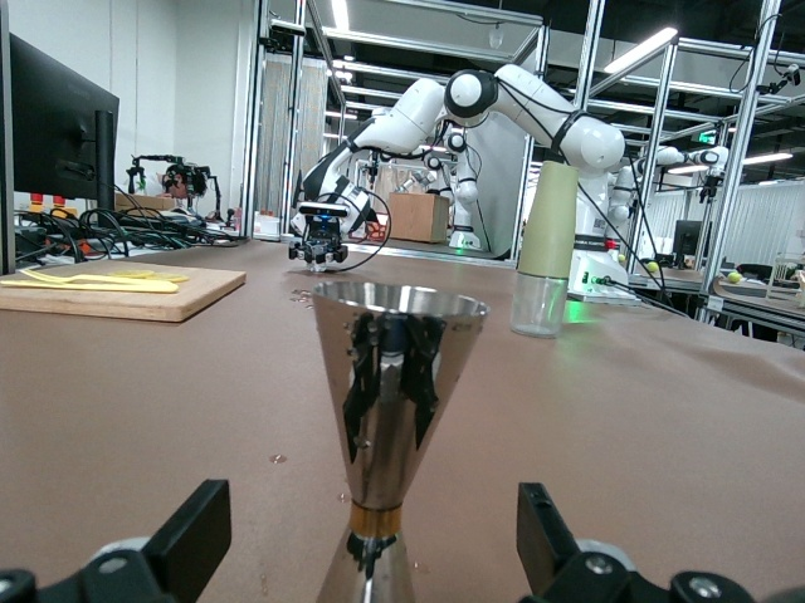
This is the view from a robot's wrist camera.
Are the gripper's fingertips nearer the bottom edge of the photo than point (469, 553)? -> no
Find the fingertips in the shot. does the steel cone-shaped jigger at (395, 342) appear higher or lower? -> higher
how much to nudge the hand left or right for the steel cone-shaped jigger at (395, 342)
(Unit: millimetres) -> 8 to the right
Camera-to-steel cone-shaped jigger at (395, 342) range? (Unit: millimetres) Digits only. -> 112
